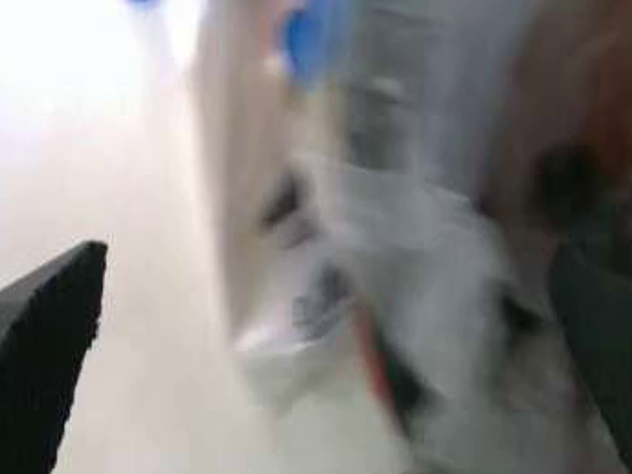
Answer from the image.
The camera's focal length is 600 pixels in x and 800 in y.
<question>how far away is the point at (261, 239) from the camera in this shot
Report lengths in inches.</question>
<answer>17.7 inches.</answer>
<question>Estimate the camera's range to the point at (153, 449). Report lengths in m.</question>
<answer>0.477 meters.</answer>
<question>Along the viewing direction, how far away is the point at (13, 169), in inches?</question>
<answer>15.3 inches.</answer>
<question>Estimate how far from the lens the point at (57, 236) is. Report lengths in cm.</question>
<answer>41.0 centimeters.</answer>
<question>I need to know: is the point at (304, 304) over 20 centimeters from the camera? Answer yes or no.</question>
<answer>Yes.</answer>
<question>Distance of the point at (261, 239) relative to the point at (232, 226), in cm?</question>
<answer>3.5 centimeters.</answer>
